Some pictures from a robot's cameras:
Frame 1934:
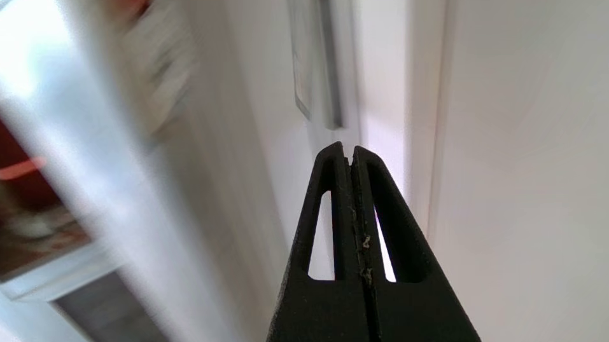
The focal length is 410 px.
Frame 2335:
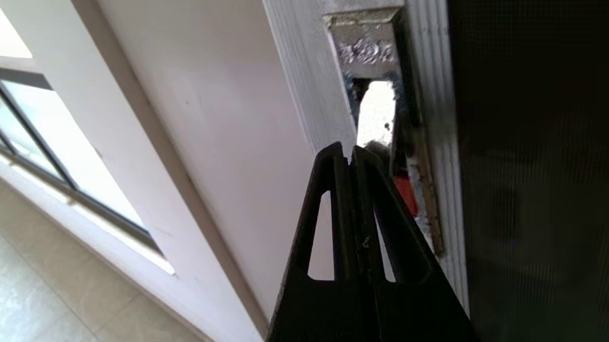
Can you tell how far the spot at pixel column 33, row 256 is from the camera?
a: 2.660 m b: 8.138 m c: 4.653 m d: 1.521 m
a
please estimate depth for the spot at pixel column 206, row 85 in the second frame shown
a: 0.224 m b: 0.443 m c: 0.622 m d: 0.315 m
c
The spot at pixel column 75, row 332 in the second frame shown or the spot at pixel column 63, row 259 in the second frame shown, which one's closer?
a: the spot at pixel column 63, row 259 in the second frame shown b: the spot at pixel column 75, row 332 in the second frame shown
b
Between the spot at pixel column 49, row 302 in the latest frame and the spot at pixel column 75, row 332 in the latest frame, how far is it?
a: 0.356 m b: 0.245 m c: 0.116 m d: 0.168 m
a
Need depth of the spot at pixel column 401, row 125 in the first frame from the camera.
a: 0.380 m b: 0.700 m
b
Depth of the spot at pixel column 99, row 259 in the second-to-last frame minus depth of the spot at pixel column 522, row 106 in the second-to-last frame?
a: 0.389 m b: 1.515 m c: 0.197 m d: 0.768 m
c
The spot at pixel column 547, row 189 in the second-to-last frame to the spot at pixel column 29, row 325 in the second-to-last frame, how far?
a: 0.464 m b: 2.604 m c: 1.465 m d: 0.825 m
d
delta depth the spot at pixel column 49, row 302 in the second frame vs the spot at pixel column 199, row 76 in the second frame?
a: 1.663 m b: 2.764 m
a
